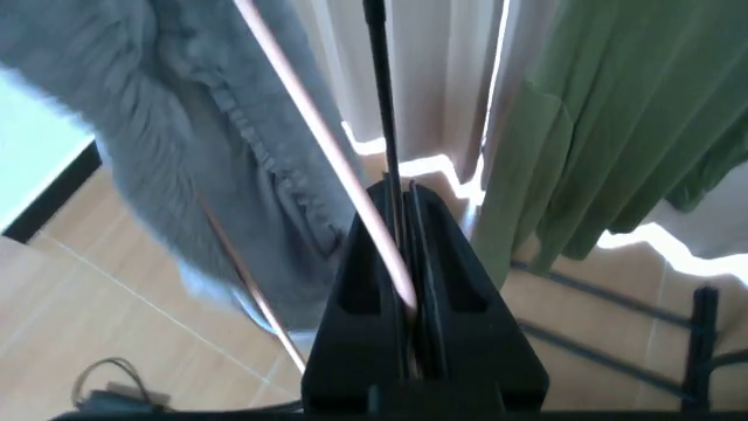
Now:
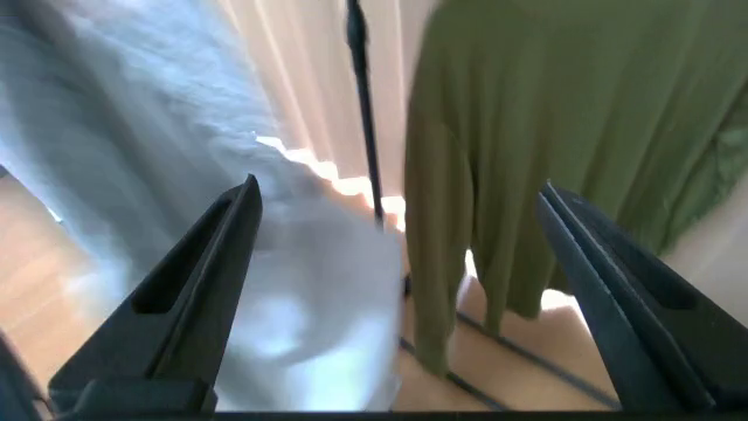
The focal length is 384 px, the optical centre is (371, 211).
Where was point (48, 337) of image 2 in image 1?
[40, 362]
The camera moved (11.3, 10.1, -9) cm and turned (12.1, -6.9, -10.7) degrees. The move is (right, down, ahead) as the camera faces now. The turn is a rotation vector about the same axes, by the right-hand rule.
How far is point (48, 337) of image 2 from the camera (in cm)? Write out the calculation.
In image 1: (40, 362)
Lens distortion: small
With the camera's turn undone = (40, 362) rotated by (-12.1, 6.9, 10.7) degrees = (60, 381)
Disparity in y = 381 - 337 = 44 px
Pixels from centre = 381 - 211 = 170 px
Depth = (focal length · move down - pixels from centre · move ahead) / disparity = (384 · 10.1 - 170 · (-9)) / 44 = (3878.4 - (-1530)) / 44 = 5408.4 / 44 = 122.9 cm
